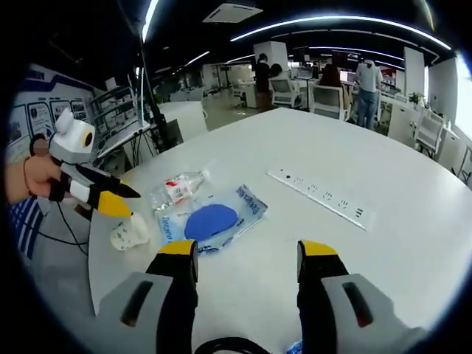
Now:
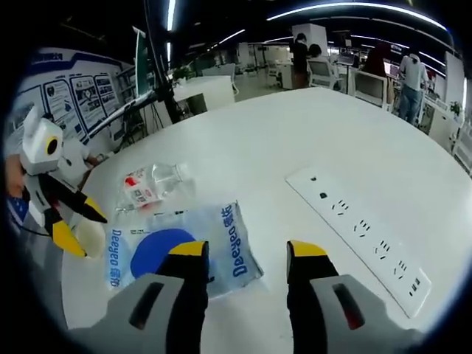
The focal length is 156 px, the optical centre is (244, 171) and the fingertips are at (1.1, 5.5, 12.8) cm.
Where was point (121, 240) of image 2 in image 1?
[170, 222]
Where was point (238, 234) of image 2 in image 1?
[250, 196]
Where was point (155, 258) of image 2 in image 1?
[207, 221]
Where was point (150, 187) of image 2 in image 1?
[187, 185]
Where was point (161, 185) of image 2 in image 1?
[193, 184]
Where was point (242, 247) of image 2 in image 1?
[254, 200]
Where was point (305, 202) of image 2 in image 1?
[279, 181]
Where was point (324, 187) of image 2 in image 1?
[288, 172]
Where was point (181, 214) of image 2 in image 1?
[212, 197]
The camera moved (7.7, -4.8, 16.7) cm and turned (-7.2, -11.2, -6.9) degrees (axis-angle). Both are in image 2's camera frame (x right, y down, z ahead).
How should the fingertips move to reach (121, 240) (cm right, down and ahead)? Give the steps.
In image 1: (170, 222)
Lens distortion: too large to triangulate
Estimated depth ≈ 15.9 cm
Right of the camera ≈ -18.3 cm
Down from the camera ≈ 10.2 cm
Offset = (right, down, depth) - fingertips = (-18.3, 10.2, 15.9) - (1.1, 5.5, 12.8) = (-19.4, 4.7, 3.1) cm
Between the fingers? no
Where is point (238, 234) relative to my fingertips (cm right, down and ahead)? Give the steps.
In image 1: (250, 196)
Lens distortion: small
Without the rotation = (250, 196) rotated by (7.2, 11.2, 6.9) degrees = (279, 179)
Parallax in y = 179 - 234 = -55 px
Pixels from centre = 179 - 171 = 8 px
Depth = (focal length * move down - pixels from centre * move ahead) / parallax = (156 * (-4.8) - 8 * 16.7) / (-55) = (-748.8 - 133.6) / (-55) = -882.4 / (-55) = 16.0 cm
Right of the camera ≈ -0.7 cm
Down from the camera ≈ 6.9 cm
Offset = (right, down, depth) - fingertips = (-0.7, 6.9, 16.0) - (1.1, 5.5, 12.8) = (-1.8, 1.4, 3.2) cm
Between the fingers? no
